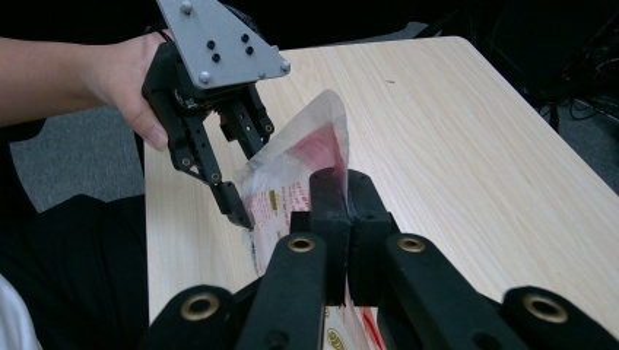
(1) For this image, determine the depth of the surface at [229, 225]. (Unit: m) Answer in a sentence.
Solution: Looking through the camera, the surface at [229, 225] is about 0.349 metres away.
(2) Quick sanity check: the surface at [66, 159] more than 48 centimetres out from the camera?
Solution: Yes
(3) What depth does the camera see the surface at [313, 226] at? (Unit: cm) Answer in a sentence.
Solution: Relative to the camera, the surface at [313, 226] sits at a depth of 8.1 centimetres.
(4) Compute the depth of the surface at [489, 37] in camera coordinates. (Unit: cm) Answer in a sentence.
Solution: The estimated depth of the surface at [489, 37] from the camera is 134.4 centimetres.
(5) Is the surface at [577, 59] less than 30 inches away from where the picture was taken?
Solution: No
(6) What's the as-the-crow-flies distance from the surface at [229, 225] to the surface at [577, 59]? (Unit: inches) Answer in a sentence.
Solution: The distance of the surface at [229, 225] from the surface at [577, 59] is about 63.8 inches.
